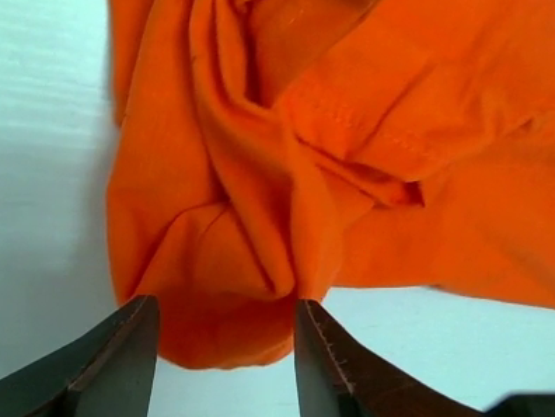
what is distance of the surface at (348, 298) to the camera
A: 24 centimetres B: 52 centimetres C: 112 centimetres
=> A: 24 centimetres
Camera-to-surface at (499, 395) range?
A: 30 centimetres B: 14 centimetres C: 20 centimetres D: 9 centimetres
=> A: 30 centimetres
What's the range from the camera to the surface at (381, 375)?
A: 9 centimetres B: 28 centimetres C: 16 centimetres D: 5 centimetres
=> A: 9 centimetres
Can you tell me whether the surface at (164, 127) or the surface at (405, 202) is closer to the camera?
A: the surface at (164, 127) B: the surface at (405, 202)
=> A: the surface at (164, 127)
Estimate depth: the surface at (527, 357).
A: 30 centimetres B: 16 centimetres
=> A: 30 centimetres
